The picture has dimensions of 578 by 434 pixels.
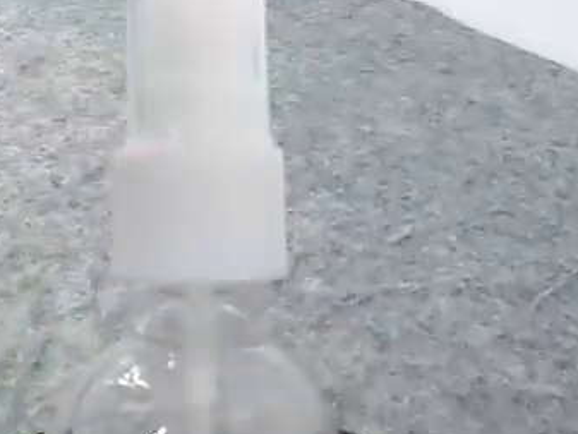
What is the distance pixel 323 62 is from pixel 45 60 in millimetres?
141

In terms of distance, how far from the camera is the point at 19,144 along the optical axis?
32.7 cm

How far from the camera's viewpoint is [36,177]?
0.314 meters

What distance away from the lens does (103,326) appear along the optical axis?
26.4cm

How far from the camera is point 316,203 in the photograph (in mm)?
332

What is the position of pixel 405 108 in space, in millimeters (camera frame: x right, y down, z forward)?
(56, -52, 391)

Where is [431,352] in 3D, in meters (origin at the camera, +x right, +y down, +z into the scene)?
(0.052, 0.050, 0.284)

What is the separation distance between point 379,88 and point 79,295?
0.198 meters

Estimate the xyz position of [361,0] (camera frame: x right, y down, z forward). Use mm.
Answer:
(40, -122, 463)

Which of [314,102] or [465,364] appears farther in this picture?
[314,102]

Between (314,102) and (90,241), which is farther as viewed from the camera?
(314,102)

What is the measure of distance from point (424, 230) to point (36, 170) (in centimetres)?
16.3

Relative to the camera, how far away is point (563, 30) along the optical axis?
0.448m

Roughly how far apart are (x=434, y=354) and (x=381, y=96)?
15.6 cm

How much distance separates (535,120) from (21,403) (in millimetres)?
281

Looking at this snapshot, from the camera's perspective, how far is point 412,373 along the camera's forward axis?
0.277 metres

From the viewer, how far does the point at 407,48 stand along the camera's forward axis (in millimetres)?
429

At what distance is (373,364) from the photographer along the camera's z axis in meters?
0.278

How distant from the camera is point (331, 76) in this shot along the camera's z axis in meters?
0.406

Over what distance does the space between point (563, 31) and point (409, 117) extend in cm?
12.1
